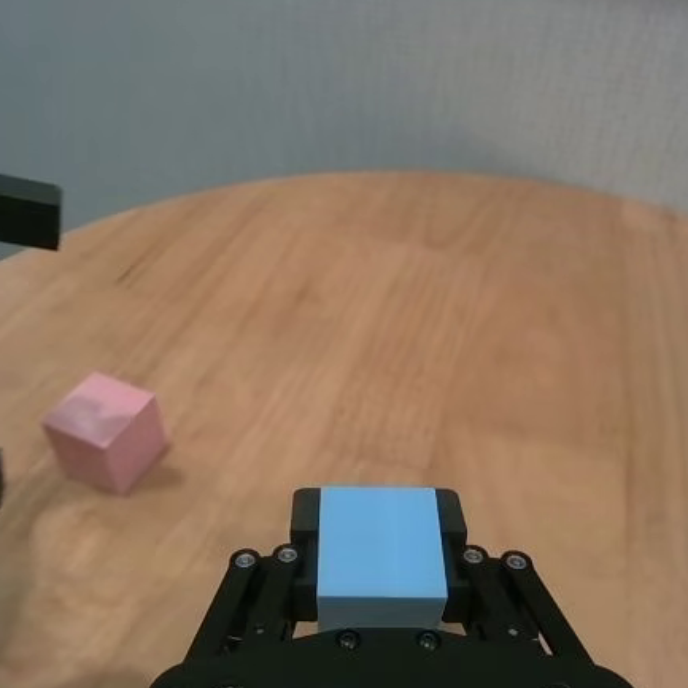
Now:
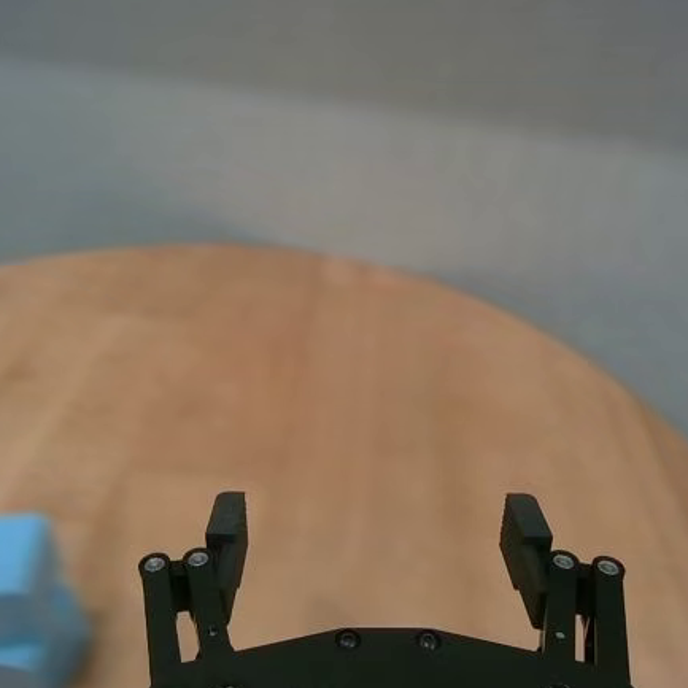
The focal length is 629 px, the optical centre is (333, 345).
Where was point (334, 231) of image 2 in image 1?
[638, 168]
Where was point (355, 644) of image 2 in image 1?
on the gripper
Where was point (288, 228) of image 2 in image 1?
[578, 161]
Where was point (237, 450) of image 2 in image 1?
[568, 413]
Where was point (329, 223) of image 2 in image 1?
[634, 158]
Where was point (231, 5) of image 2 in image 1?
out of view
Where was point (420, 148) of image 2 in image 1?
out of view
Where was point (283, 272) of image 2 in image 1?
[574, 212]
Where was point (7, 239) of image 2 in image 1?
[247, 156]
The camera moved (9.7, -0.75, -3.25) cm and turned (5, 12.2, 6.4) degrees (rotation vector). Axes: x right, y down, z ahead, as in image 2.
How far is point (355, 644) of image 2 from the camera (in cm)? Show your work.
In image 1: it moves with the camera, so can't triangulate
Estimated depth ≈ 11.5 cm
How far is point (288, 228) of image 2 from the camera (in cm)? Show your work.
In image 1: (578, 161)
Lens distortion: small
Corrected for the turn = (578, 161) rotated by (-5, -12.2, -6.4) degrees = (413, 210)
Parallax in x = 413 - 288 = 125 px
Pixels from centre = 413 - 333 = 80 px
Depth = (focal length * move right - pixels from centre * move ahead) / parallax = (629 * 9.7 - 80 * (-3.25)) / 125 = (6101.3 - (-260)) / 125 = 6361.3 / 125 = 50.9 cm
